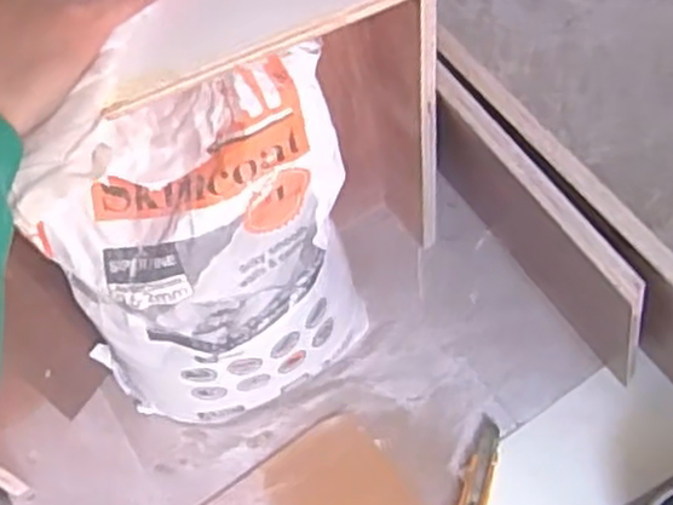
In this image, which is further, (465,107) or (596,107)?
(596,107)

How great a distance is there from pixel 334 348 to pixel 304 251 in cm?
17.3

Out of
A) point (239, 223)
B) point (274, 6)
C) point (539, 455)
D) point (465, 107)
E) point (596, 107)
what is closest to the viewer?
point (274, 6)

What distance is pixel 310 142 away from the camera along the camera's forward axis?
0.664 metres

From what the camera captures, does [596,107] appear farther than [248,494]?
Yes

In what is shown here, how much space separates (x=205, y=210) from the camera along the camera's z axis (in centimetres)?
63.2

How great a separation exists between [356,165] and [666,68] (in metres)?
0.433

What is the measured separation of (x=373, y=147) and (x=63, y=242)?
1.162 ft

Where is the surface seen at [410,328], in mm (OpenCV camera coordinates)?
(80, 82, 913)

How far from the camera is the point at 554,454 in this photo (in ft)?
2.709

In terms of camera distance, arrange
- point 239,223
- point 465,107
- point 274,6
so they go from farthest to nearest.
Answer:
point 465,107
point 239,223
point 274,6

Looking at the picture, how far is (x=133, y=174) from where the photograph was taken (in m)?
0.650

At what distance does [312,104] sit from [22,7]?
27.7 cm

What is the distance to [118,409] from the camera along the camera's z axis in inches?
35.68

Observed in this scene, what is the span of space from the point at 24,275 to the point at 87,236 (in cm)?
19.0

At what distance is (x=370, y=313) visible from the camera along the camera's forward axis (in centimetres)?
92.8

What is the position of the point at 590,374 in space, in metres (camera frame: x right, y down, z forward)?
(0.262, 0.126, 0.861)

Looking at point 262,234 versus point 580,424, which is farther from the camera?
point 580,424

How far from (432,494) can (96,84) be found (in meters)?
0.555

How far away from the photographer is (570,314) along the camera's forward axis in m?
0.898

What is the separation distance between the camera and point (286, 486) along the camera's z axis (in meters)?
0.841

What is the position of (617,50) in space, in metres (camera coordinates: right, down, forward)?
(0.358, -0.258, 1.066)

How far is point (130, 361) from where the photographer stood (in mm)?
780
